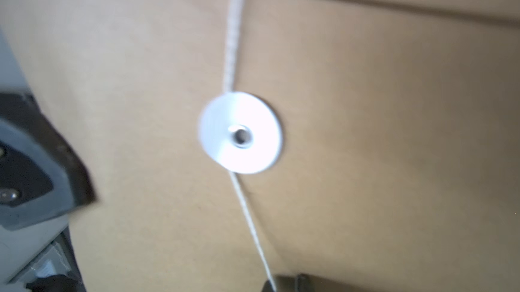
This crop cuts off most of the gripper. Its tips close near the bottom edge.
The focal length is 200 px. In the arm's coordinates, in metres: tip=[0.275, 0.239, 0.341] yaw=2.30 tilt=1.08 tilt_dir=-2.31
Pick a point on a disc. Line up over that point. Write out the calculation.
Disc: pixel (242, 132)
Spot straight below the gripper: (288, 288)
Offset right in the picture ~ -0.004 m
Offset up in the picture ~ 0.037 m
Picture right, in the arm's axes = (cos(yaw), sin(yaw)) = (cos(2.30), sin(2.30)) = (-0.666, 0.746)
Picture up, in the arm's axes = (-sin(yaw), cos(yaw)) = (-0.746, -0.666)
Move = offset right * picture right + offset up * picture up = -0.004 * (-0.666, 0.746) + 0.037 * (-0.746, -0.666) = (-0.025, -0.028) m
New position = tip + move = (0.275, 0.239) + (-0.025, -0.028) = (0.250, 0.211) m
Length of the move = sqrt((-0.025)**2 + (-0.028)**2) = 0.038 m
Lined up before the move (within 0.02 m)? 0.038 >= 0.02, so no
